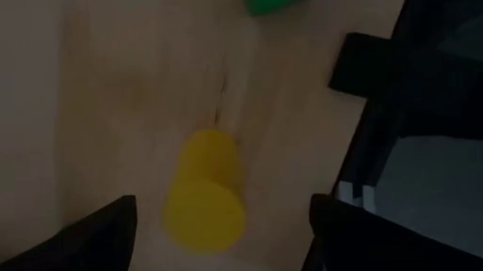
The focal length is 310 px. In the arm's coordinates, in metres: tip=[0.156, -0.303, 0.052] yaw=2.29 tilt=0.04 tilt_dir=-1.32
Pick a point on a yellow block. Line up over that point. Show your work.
Yellow block: at (205, 215)
Where the gripper would land: (225, 206)
Error right in the picture ≈ -0.006 m
Error up in the picture ≈ 0.002 m
Picture right, in the arm's axes = (cos(yaw), sin(yaw)) = (cos(2.29), sin(2.29)) = (-0.659, 0.752)
Picture up, in the arm's axes = (-sin(yaw), cos(yaw)) = (-0.752, -0.659)
Move = error right * picture right + error up * picture up = -0.006 * (-0.659, 0.752) + 0.002 * (-0.752, -0.659) = (0.002, -0.006) m
Goal = tip + move = (0.156, -0.303) + (0.002, -0.006) = (0.158, -0.309) m
Distance to move = sqrt(0.002^2 + (-0.006)^2) = 0.006 m
Lined up already (within 0.02 m)? 0.006 < 0.02, so yes
